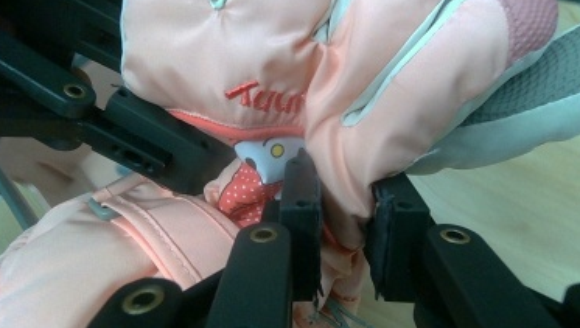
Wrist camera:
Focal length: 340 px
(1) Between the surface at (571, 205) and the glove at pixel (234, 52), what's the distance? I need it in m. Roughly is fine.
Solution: 0.27 meters
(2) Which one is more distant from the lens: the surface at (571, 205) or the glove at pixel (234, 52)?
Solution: the surface at (571, 205)
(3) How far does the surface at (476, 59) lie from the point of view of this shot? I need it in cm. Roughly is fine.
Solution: 7 centimeters
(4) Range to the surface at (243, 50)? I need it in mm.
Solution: 82 millimeters
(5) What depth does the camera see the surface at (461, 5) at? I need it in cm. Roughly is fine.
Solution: 7 centimeters
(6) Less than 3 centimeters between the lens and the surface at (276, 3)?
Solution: no
